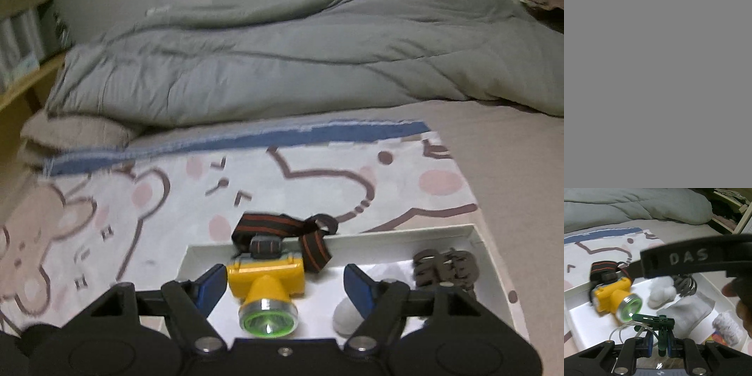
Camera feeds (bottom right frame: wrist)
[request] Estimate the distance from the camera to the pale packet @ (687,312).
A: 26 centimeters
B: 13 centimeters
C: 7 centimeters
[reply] A
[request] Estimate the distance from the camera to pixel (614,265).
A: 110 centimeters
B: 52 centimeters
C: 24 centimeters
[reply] C
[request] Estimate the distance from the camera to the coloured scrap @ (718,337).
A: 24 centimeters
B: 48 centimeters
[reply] A
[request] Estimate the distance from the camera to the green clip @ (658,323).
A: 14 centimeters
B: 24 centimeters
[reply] A
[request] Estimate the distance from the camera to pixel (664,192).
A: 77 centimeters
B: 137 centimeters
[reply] A
